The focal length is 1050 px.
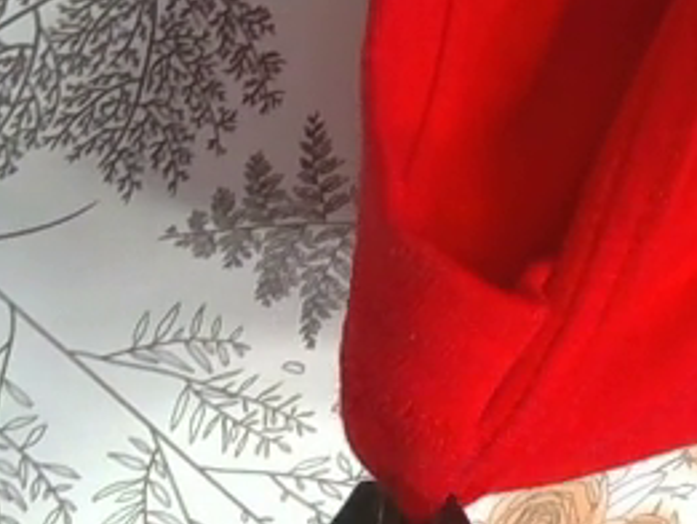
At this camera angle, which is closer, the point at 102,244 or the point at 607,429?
the point at 102,244

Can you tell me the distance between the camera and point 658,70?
0.181m

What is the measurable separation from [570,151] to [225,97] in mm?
59

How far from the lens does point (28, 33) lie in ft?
0.528

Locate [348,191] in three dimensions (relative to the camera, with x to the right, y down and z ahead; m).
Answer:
(0.000, -0.013, 0.196)

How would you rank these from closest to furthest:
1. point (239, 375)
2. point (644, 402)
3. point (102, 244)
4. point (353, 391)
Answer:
1. point (353, 391)
2. point (102, 244)
3. point (239, 375)
4. point (644, 402)

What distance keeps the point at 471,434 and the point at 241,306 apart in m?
0.054

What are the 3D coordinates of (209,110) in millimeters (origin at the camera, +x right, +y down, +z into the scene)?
(-22, -24, 178)

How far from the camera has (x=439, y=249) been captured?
0.568 ft

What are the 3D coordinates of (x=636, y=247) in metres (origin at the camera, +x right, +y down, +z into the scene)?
(0.054, -0.003, 0.192)

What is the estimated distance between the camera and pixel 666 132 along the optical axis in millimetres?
181

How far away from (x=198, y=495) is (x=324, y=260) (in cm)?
5.7

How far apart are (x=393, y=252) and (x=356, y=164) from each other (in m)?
0.039

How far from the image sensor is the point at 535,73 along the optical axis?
17.9 centimetres

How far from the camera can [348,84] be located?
18.6 cm

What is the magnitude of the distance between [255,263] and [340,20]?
0.046 m

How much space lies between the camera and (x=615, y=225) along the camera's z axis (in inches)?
7.20

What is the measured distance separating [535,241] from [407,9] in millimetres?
47

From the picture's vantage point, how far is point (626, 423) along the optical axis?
0.752ft

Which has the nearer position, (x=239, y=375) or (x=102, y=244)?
(x=102, y=244)

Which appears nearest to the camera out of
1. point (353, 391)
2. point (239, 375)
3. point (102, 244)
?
point (353, 391)

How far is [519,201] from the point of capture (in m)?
0.182
